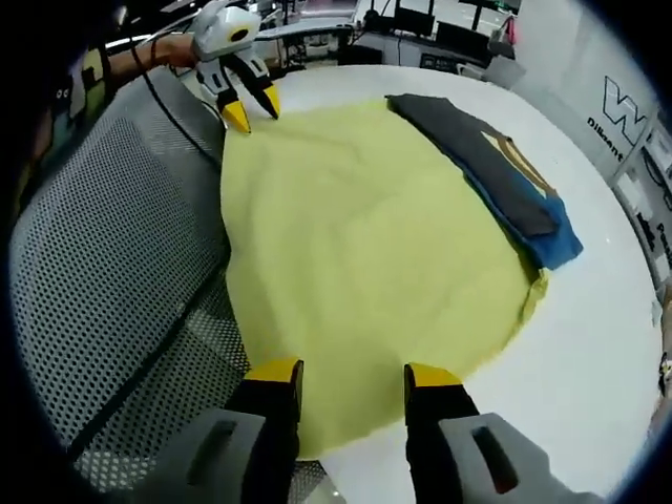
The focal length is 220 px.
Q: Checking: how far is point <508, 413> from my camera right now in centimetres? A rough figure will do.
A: Somewhere near 14 centimeters.
